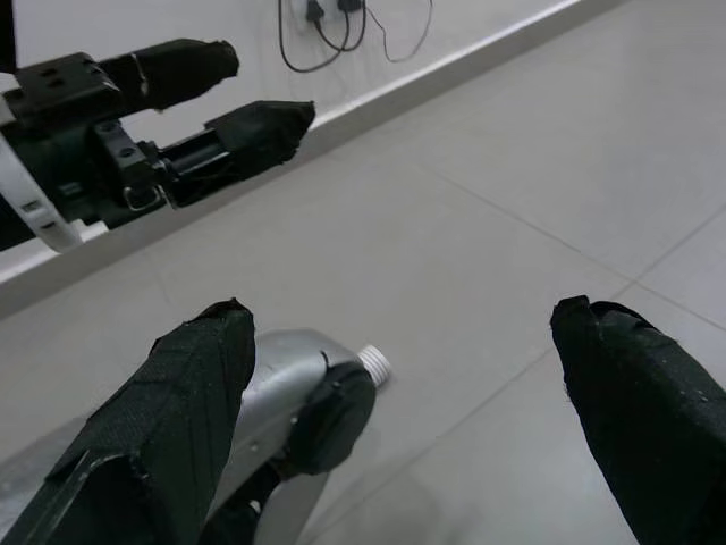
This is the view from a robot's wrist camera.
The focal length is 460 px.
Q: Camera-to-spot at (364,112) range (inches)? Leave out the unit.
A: 41.5
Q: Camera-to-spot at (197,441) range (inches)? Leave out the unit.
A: 2.9
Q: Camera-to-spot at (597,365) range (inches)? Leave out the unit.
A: 3.3
